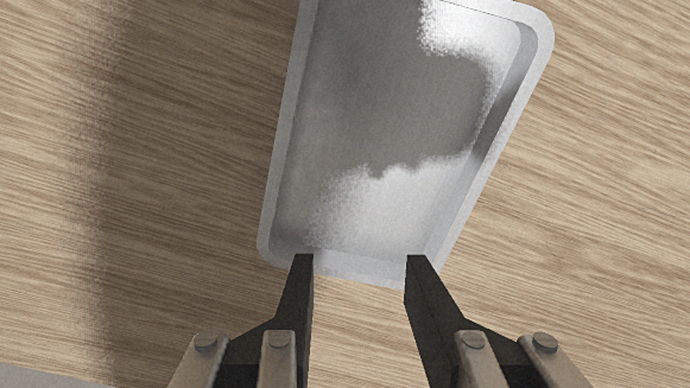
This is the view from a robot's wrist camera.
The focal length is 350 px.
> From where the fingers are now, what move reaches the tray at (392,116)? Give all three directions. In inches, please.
0.9 in to the right, 1.7 in up, 3.0 in forward.
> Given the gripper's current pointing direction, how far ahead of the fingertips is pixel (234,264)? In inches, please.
4.0 in.
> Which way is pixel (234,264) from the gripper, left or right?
Left.
